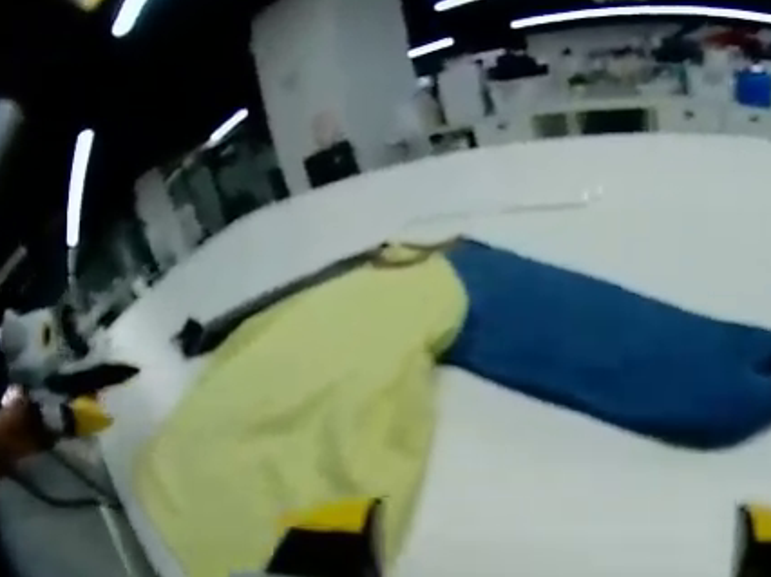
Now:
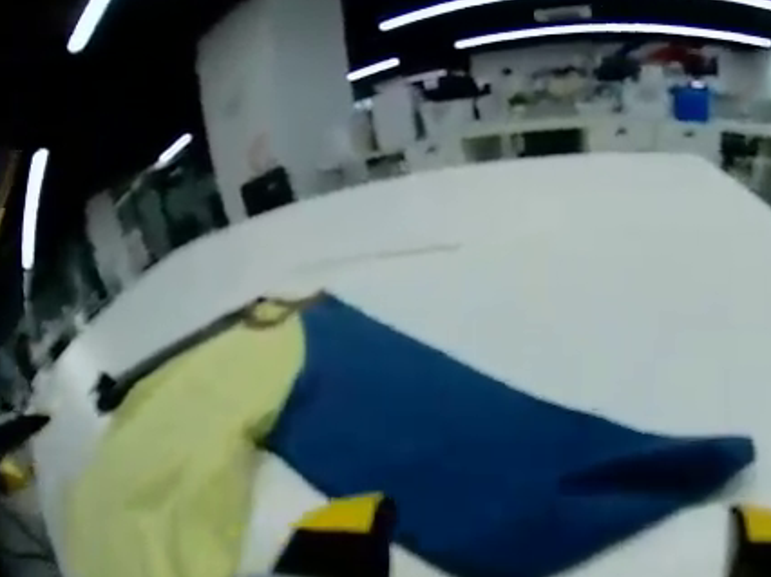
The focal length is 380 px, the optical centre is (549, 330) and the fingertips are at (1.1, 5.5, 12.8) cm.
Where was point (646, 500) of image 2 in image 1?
out of view
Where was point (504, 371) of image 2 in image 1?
[664, 295]
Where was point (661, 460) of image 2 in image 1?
out of view
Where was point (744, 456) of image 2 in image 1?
out of view
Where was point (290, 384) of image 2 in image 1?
[464, 306]
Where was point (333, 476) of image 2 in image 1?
[530, 379]
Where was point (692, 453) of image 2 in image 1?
out of view
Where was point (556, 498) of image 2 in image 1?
[747, 376]
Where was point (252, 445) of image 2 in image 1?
[432, 359]
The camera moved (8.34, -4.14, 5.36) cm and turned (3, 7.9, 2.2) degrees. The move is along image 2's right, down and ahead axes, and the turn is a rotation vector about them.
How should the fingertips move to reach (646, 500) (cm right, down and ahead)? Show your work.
Match in image 1: out of view, so can't triangulate
Depth ≈ 15.9 cm
Right of the camera ≈ 4.5 cm
Down from the camera ≈ 7.9 cm
From the fingertips = (right, down, depth) - fingertips = (4.5, 7.9, 15.9) - (1.1, 5.5, 12.8) = (3.4, 2.4, 3.1) cm
Between the fingers? no
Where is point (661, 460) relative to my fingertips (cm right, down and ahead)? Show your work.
Match in image 1: out of view, so can't triangulate
Depth ≈ 15.9 cm
Right of the camera ≈ 5.0 cm
Down from the camera ≈ 5.9 cm
From the fingertips = (right, down, depth) - fingertips = (5.0, 5.9, 15.9) - (1.1, 5.5, 12.8) = (3.9, 0.4, 3.1) cm
Between the fingers? no
